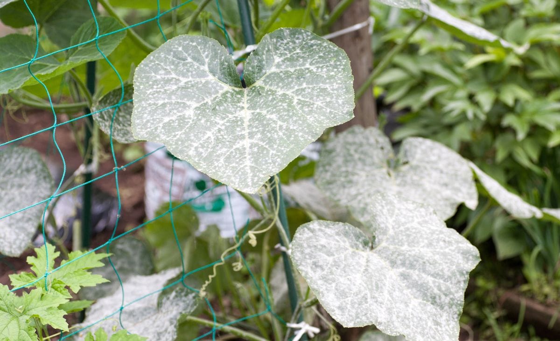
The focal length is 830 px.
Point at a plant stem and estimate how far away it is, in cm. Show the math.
Location: (227, 329)
Edge pixels: (186, 317), (266, 340)
Size in pixels = sqrt((266 - 186)^2 + (340 - 317)^2) = 83 px
Actual size ≈ 9.9 cm
Depth = focal length * actual size / size in pixels = 830 * 9.9 / 83 = 99.0 cm
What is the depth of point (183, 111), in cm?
80.8
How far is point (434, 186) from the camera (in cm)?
103.1
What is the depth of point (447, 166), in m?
1.046
